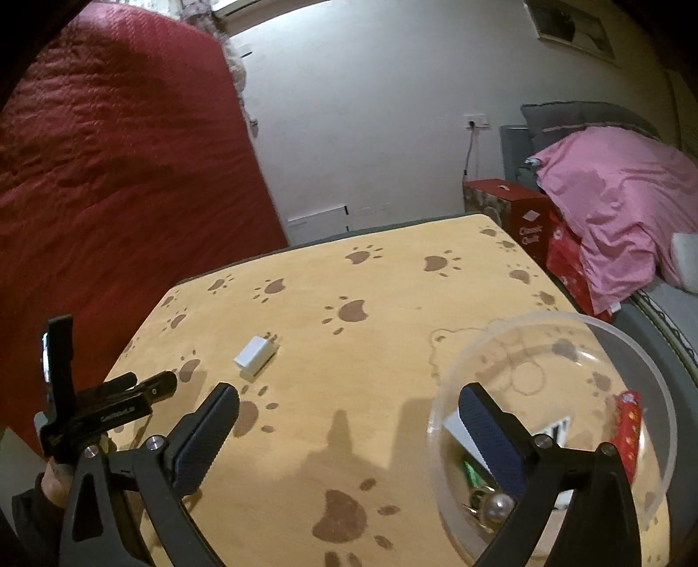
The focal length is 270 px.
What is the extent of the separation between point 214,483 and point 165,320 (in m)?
0.40

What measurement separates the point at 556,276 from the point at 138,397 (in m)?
1.56

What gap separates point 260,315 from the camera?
1.245 feet

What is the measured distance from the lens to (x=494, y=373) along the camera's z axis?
0.703ft

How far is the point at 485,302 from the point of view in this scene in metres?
0.29

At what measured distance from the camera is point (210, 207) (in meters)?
0.90

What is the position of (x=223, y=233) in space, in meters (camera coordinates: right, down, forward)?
(-0.512, -0.301, 0.975)

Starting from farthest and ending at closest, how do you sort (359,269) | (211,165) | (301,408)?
(211,165), (359,269), (301,408)

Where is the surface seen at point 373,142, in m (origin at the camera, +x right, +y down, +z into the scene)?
(0.138, -0.980, 1.386)

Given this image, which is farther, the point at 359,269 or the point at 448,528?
the point at 359,269

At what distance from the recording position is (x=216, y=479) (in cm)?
19.1

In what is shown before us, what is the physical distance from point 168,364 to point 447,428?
0.40 metres

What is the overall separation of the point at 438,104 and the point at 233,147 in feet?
3.92

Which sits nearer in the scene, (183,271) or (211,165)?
(183,271)

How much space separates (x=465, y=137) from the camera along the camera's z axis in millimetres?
1310

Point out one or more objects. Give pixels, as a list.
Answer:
- silver ball (497,508)
- red tube (628,421)
- clear bowl (562,320)
- white box (458,429)

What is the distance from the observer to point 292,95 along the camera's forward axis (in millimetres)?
1211

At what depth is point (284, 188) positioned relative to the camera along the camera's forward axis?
5.176ft
